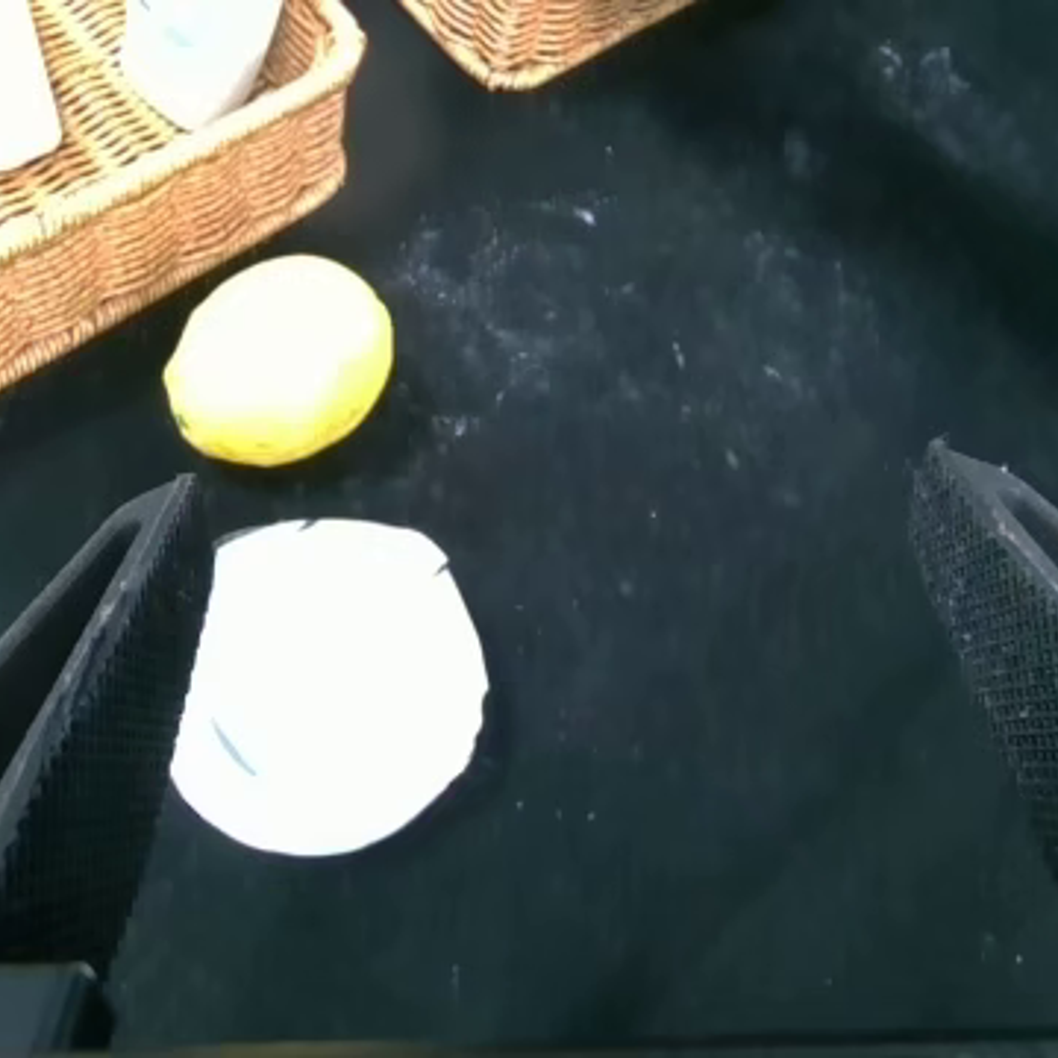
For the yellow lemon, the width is 3.1 inches.
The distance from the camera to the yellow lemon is 12.1 inches.
